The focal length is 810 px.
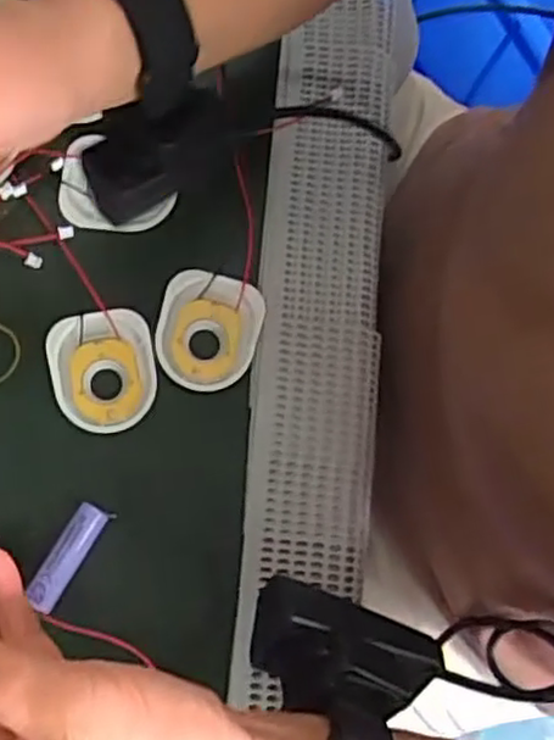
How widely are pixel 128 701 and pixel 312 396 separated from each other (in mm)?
184

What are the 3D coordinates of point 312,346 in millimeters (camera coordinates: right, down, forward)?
(17, -12, 400)

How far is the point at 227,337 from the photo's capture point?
393 millimetres

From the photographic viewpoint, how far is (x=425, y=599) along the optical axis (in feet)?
1.564

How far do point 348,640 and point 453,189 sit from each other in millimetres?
232

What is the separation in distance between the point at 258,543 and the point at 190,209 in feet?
0.549

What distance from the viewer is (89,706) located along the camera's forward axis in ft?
0.777

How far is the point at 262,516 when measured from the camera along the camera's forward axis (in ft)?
1.256

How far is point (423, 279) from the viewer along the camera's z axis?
0.425m

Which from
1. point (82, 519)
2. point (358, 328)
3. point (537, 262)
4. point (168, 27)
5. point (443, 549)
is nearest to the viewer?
point (168, 27)

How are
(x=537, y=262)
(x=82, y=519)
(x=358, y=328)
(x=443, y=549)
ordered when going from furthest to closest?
1. (x=443, y=549)
2. (x=358, y=328)
3. (x=82, y=519)
4. (x=537, y=262)

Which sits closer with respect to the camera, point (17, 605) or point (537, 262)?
point (17, 605)

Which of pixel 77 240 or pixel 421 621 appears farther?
pixel 421 621

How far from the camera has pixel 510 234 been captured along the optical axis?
345 millimetres

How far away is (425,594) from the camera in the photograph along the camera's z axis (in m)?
0.476

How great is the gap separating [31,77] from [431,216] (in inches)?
9.89

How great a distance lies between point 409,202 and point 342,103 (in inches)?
3.02

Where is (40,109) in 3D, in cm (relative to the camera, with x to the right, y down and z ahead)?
(-7.3, -8.1, 24.2)

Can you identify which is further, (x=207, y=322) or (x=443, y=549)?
(x=443, y=549)

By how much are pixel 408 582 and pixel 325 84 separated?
28.2cm

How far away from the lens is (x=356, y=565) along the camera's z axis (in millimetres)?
380

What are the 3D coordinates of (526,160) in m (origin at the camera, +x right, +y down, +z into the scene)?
(0.104, -0.088, 0.345)

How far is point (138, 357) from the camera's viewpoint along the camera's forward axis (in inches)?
15.03
